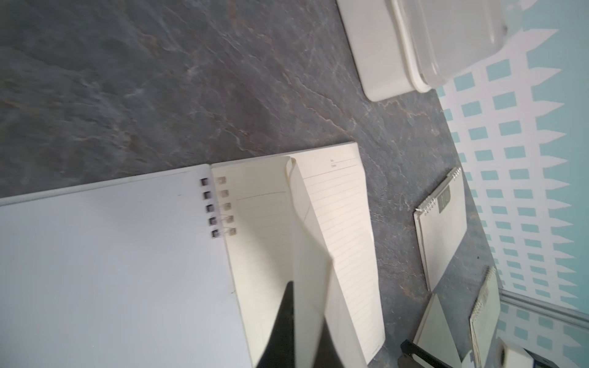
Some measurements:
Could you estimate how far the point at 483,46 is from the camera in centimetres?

17.9

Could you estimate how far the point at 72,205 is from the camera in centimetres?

11.9

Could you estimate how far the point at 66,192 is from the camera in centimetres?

11.8

